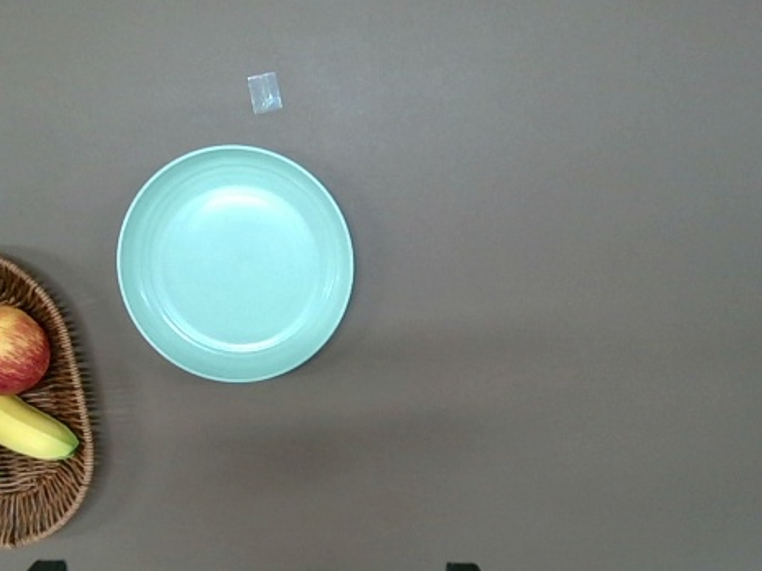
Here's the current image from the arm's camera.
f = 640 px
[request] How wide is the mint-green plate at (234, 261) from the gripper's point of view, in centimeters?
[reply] About 19.7 centimeters.
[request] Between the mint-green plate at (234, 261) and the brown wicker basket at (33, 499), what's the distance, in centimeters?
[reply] About 29.5 centimeters.
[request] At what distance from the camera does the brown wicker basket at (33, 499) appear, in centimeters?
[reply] About 59.5 centimeters.
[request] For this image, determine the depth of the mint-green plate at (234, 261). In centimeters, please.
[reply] About 54.6 centimeters.
